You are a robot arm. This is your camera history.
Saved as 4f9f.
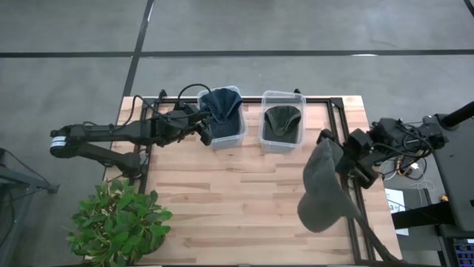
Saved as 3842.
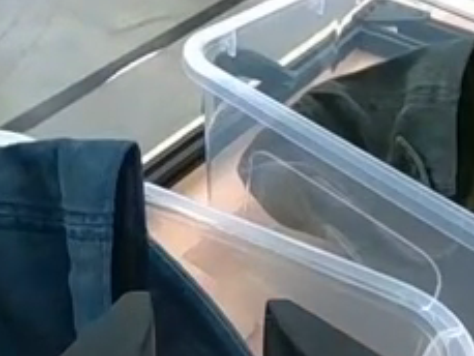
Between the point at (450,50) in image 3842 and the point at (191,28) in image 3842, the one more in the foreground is the point at (450,50) in image 3842.
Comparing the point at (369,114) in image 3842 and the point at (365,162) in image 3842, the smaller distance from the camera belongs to the point at (365,162) in image 3842.
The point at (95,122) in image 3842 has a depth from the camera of 2.0 m.
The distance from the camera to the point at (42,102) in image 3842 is 2.1 m.
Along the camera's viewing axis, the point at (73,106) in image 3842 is 2.1 m out.
